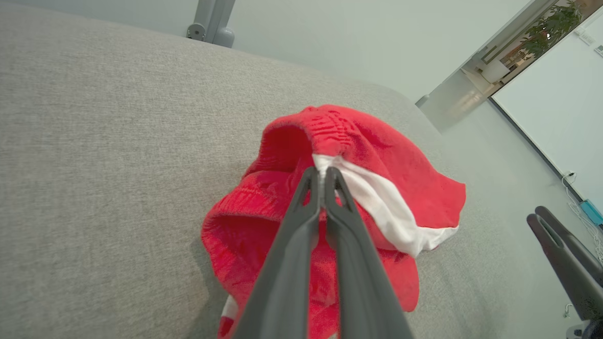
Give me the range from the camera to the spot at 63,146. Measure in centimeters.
15.3 cm
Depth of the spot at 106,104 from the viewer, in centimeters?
18.2 cm
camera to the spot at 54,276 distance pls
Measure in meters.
0.120 m
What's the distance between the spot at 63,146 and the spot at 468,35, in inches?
44.9 in
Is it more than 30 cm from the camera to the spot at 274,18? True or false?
true
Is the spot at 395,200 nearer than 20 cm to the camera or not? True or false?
true
